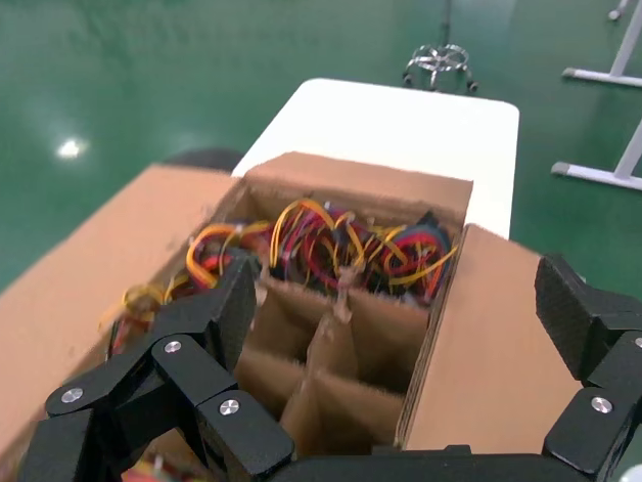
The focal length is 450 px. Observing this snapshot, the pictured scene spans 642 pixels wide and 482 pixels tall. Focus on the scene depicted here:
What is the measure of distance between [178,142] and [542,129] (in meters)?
1.803

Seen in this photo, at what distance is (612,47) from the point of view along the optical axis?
2.656 m

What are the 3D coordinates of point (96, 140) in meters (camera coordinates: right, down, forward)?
(-1.078, -0.485, 2.268)

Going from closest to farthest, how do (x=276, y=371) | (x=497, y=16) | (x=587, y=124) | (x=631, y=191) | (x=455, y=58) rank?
(x=276, y=371) < (x=631, y=191) < (x=587, y=124) < (x=455, y=58) < (x=497, y=16)

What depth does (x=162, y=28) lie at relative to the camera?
119.96 inches

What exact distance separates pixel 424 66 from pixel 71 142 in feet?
6.078

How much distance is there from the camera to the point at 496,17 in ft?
9.843

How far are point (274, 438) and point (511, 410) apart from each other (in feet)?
0.955

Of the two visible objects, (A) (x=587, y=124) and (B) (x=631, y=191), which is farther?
(A) (x=587, y=124)

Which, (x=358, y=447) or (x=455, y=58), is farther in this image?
(x=455, y=58)

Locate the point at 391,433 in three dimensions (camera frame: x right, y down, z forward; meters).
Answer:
(0.059, 0.161, 0.366)

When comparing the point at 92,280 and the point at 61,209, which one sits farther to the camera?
the point at 61,209

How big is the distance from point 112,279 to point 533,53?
115.87 inches

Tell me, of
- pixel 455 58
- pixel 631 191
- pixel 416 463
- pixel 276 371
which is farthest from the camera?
pixel 455 58

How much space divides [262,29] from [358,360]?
303.6 cm

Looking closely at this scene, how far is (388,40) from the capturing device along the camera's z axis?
9.400 ft

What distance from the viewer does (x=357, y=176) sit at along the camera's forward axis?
20.00 inches

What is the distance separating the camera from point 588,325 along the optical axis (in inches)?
4.42

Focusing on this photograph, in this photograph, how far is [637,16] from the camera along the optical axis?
7.082ft

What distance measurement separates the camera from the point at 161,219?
18.62 inches

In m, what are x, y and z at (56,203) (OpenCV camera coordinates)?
(-1.105, -0.158, 1.986)

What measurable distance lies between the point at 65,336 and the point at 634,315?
0.407m

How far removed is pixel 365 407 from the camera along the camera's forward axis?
35.6cm
